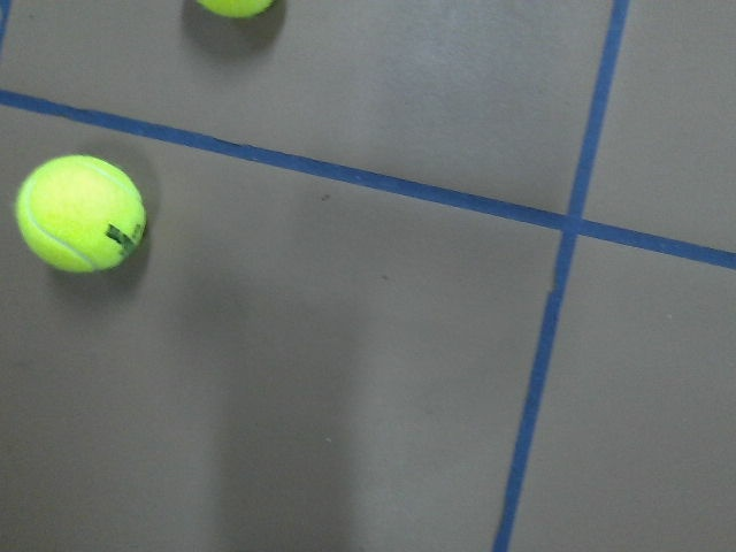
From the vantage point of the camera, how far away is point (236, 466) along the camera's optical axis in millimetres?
353

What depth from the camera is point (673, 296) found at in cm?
34.2

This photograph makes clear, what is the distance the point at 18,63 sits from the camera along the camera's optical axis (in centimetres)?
36.0

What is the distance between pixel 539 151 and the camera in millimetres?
346

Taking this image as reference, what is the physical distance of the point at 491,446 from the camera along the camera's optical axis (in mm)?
346

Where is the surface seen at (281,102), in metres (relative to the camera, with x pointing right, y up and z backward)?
(-0.059, 0.114, -0.353)

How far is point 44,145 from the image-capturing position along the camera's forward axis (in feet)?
1.18

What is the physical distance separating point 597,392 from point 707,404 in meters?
0.07

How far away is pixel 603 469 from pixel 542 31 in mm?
287

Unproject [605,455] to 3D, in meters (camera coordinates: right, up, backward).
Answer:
(0.152, -0.117, -0.343)

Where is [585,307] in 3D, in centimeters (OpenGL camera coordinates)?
(14.0, -2.2, -34.4)

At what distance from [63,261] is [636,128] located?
0.36 metres

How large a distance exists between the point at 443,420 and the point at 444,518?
0.06 m

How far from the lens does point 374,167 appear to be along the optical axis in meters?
0.35

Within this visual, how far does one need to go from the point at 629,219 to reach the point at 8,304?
0.42 metres

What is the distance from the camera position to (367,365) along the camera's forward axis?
1.147ft

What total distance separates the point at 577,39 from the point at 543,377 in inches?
8.70

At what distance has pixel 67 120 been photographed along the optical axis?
0.36 metres
